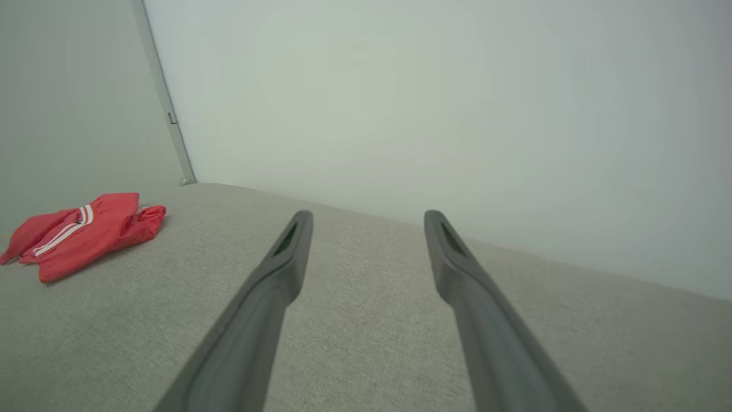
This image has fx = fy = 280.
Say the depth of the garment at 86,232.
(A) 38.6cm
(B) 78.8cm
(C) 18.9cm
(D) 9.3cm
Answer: A
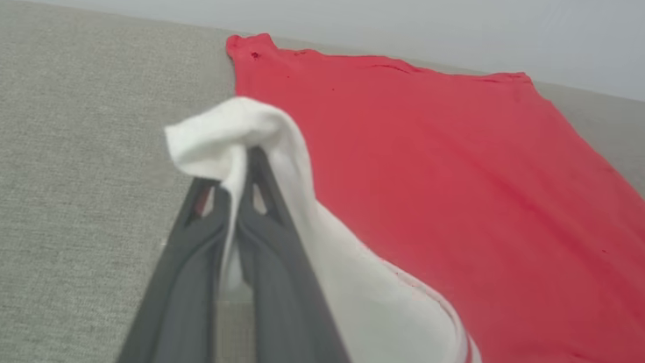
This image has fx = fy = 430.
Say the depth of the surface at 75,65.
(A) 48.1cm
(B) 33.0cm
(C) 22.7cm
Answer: B
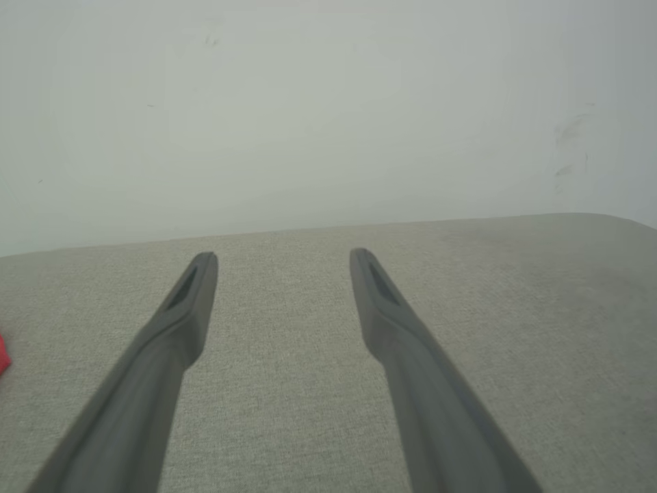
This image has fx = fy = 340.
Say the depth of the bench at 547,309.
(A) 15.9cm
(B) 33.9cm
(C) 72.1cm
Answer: B
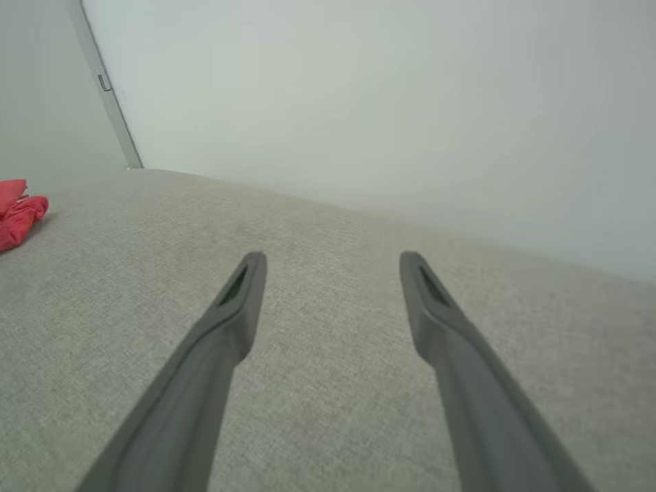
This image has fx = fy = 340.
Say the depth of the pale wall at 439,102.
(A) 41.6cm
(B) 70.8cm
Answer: A
